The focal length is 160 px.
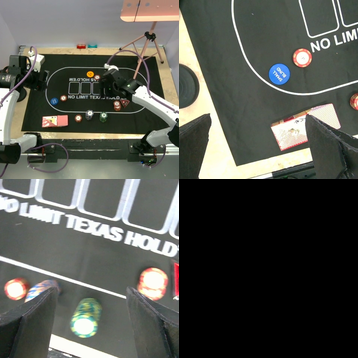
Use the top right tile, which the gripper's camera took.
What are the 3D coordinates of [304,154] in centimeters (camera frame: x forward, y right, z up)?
(40.6, 9.2, -16.6)

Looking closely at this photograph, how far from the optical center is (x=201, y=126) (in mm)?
122

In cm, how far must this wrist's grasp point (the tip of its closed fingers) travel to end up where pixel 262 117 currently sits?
25.0

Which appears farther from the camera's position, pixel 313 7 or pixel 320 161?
pixel 313 7

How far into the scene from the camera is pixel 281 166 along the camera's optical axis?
413 mm

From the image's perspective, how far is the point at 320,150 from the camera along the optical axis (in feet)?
0.365

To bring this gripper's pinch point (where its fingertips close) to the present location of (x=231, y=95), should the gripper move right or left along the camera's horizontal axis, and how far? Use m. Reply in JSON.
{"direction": "left", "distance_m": 0.079}

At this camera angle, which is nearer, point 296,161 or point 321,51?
point 321,51

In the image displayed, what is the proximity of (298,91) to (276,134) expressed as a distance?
0.114m

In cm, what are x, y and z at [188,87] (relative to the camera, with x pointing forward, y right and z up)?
(37.2, -18.8, 0.6)

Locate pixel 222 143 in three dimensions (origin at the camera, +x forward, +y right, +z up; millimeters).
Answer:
(409, -119, -141)

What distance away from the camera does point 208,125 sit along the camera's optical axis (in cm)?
13.9

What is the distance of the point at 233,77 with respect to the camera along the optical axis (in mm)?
381

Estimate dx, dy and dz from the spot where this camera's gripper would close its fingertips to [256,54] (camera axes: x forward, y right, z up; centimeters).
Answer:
(22.3, -1.8, 10.6)

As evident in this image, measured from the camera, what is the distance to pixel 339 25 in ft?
1.168

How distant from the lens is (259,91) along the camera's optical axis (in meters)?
0.384

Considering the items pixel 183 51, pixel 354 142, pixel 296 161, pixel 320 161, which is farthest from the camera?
pixel 296 161

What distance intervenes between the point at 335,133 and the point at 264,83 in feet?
0.954

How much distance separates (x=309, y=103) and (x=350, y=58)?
139mm

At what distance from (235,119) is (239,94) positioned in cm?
6.4

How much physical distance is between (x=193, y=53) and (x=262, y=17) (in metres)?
0.181

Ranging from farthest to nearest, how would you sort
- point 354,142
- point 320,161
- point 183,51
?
point 183,51
point 320,161
point 354,142

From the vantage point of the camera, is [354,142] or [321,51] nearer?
[354,142]

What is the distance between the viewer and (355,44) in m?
0.361

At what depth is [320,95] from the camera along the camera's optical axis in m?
0.381

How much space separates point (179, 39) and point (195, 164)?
1.145 feet

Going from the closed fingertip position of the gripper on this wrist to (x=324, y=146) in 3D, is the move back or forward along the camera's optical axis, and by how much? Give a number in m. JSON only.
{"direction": "back", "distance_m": 0.045}
